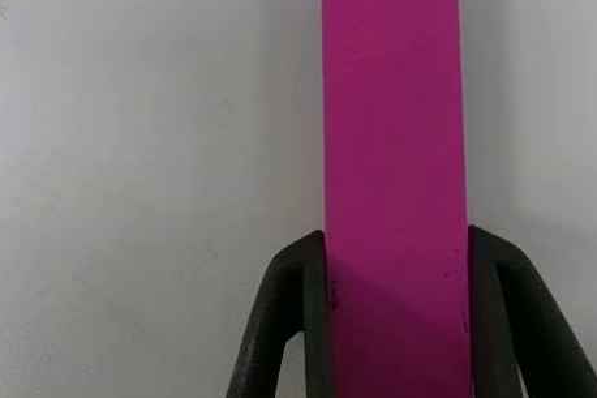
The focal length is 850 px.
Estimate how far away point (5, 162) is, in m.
0.126
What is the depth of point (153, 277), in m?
0.125
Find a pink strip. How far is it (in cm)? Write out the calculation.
Position in the image: (395, 214)
Edge pixels: (327, 277), (469, 270)
Span in the image = √((469 - 327)² + (277 - 270)²) = 142 px
Physical span ≈ 1.9 cm
Depth = focal length · physical span / span in the image = 850 · 1.9 / 142 = 11.4 cm
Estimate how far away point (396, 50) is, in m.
0.117
